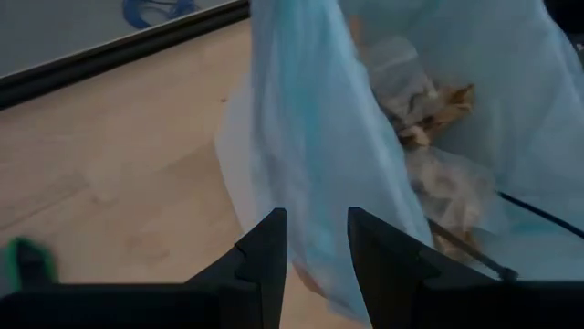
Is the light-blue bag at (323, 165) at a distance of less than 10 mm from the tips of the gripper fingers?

No.

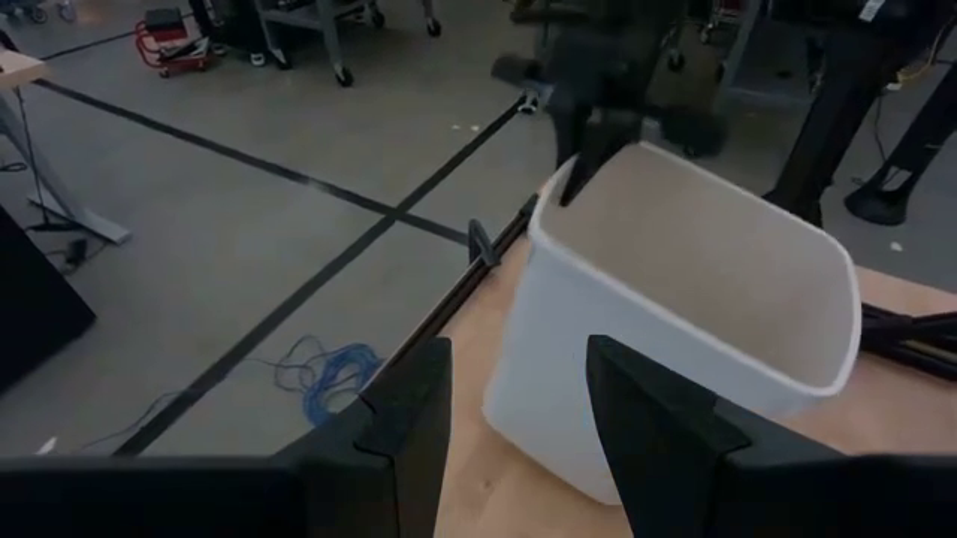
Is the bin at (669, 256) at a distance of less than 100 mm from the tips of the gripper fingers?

No.

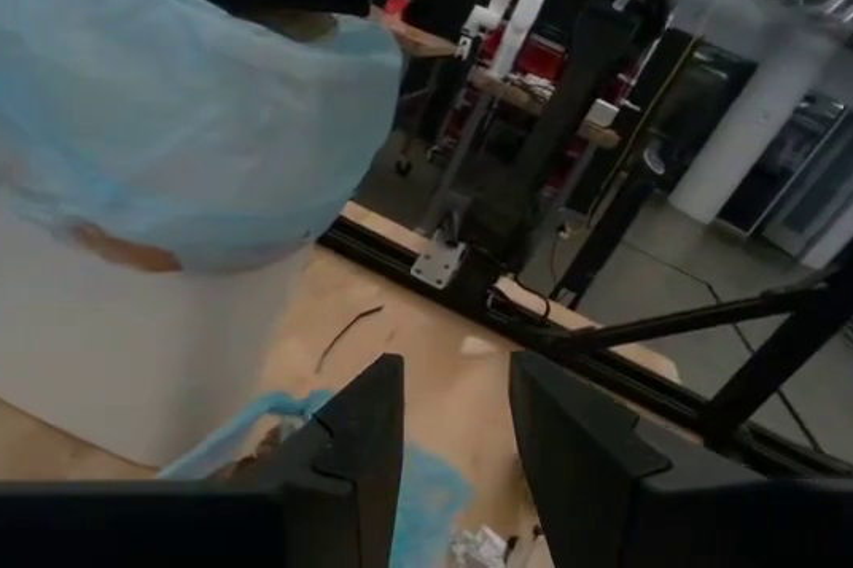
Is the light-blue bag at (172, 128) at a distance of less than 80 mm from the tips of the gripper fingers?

No.

